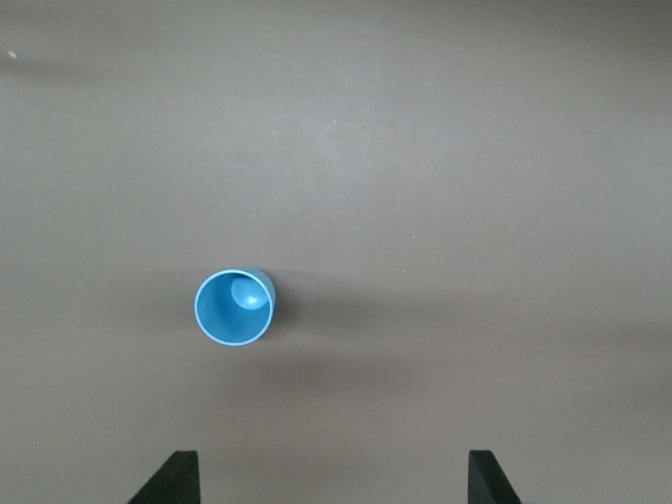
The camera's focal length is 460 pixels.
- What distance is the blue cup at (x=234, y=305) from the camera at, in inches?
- around 21.5 inches
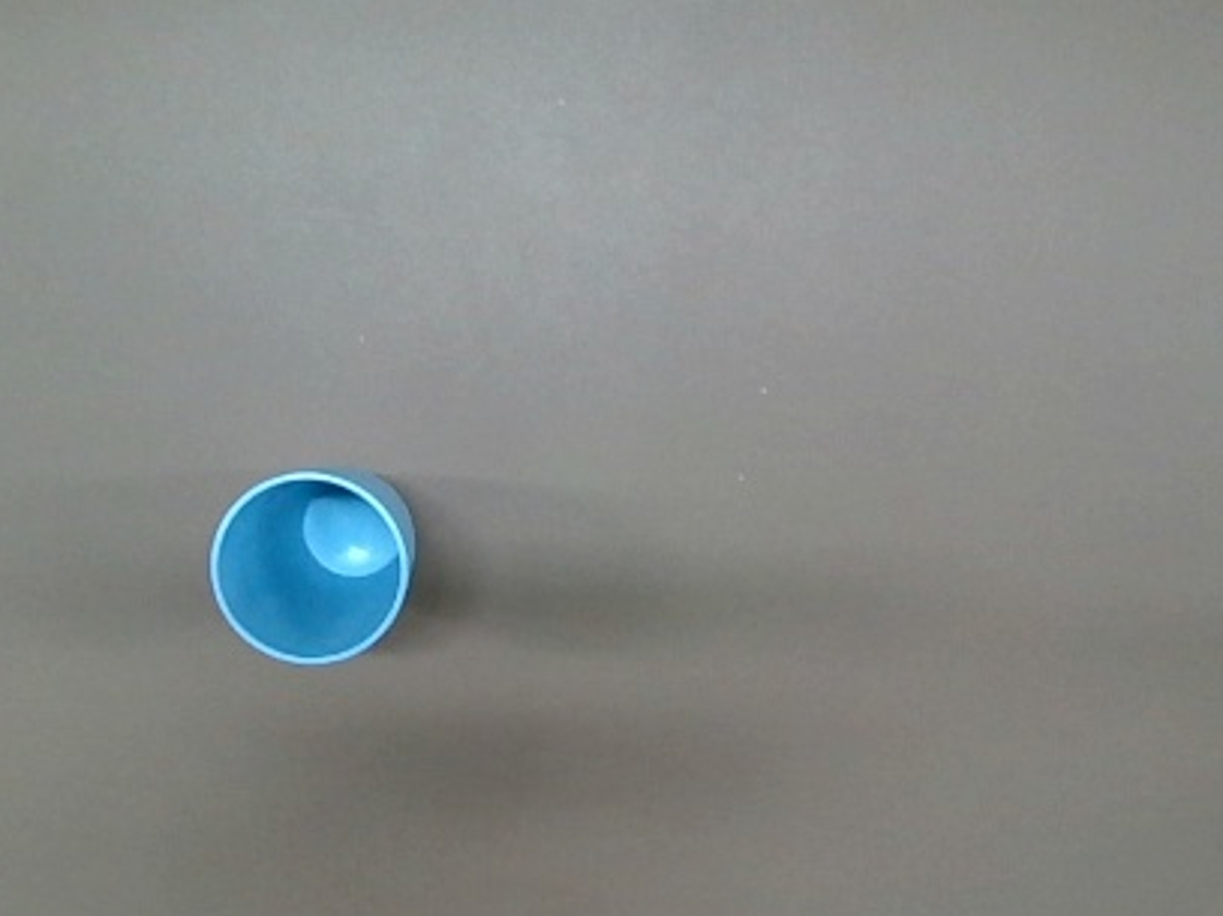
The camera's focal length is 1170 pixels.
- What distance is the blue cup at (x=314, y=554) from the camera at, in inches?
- around 21.9 inches
